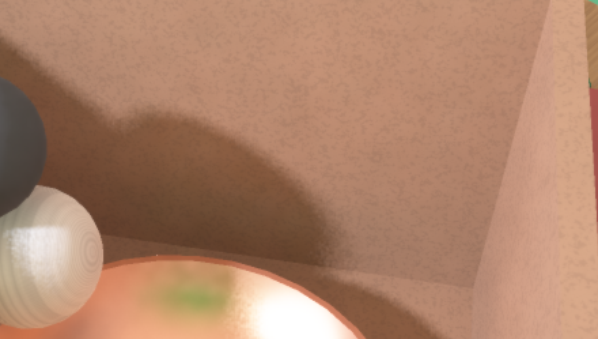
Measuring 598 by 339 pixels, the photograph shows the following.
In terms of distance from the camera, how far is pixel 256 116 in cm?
51.8

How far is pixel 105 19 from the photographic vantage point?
1.616 ft

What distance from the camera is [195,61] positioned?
1.647 ft

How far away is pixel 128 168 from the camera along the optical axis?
21.63 inches

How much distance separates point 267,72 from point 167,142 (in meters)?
0.062

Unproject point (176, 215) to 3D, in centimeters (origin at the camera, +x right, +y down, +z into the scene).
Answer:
(-5.6, 2.1, 56.7)

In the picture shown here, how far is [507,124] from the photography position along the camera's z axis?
1.655 ft

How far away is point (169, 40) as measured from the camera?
0.496 meters

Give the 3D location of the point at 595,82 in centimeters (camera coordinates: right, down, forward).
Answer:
(16.4, -4.8, 69.3)

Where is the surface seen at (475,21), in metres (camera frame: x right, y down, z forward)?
(0.066, -0.056, 0.471)

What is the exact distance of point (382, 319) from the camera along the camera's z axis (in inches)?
22.01

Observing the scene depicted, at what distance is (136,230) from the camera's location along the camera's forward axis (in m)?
0.578

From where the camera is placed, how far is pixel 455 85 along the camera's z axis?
0.494 metres
